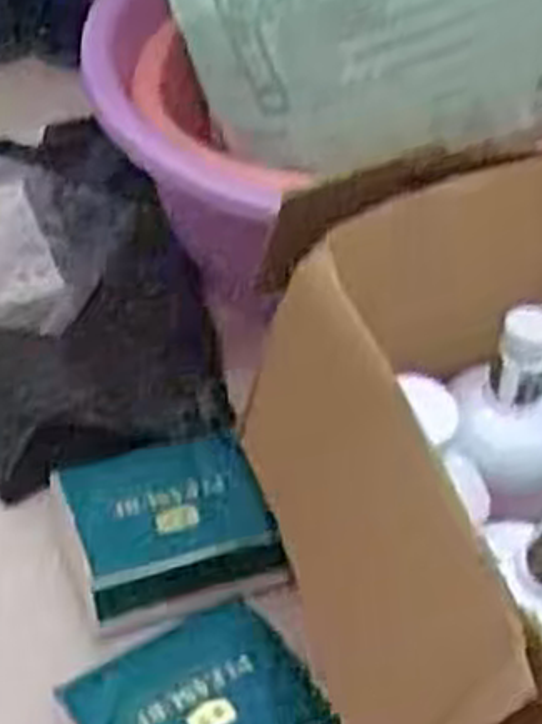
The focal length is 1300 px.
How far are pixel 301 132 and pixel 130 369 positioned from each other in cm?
17.9

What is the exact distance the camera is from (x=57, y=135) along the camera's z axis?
95.5 centimetres

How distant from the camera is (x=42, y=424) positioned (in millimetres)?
782

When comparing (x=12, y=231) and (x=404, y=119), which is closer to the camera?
(x=404, y=119)

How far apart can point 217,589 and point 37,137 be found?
415 millimetres

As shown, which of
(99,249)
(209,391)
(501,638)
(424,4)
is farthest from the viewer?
(99,249)

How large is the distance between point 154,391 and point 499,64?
0.268 m

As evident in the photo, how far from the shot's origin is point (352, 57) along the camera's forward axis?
695mm

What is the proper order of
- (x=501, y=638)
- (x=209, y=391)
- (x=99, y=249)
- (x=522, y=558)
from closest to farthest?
(x=501, y=638), (x=522, y=558), (x=209, y=391), (x=99, y=249)

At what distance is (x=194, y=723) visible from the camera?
625 millimetres

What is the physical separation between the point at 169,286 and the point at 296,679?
11.05 inches

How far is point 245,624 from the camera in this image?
651 millimetres

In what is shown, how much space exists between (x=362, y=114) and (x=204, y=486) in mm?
221

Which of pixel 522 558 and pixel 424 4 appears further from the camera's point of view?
pixel 424 4

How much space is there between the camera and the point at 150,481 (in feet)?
2.394

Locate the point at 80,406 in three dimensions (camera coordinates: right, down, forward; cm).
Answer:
(-11.5, 2.7, 78.3)

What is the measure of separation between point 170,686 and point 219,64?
1.123 ft

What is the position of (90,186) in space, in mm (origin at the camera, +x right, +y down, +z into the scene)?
(-127, -124, 908)

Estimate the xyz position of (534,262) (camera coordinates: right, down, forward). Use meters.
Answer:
(0.130, -0.050, 0.662)

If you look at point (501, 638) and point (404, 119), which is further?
point (404, 119)

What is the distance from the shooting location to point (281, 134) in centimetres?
71.9

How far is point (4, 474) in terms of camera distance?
2.522ft

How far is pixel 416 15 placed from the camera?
684 mm
